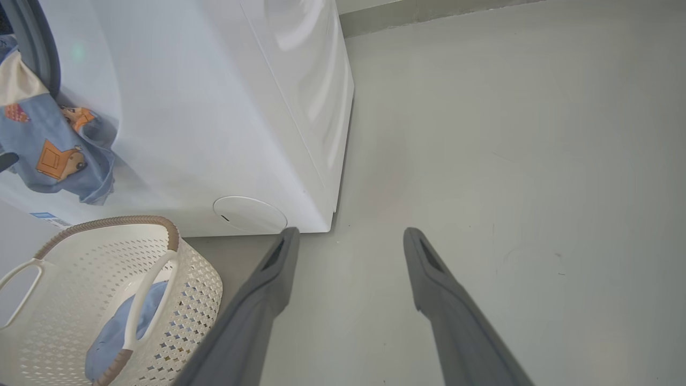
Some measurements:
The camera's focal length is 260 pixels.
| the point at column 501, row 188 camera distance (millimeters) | 397 |
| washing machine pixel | column 187, row 107 |
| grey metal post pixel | No grey metal post in view |
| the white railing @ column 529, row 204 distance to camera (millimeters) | Not found |
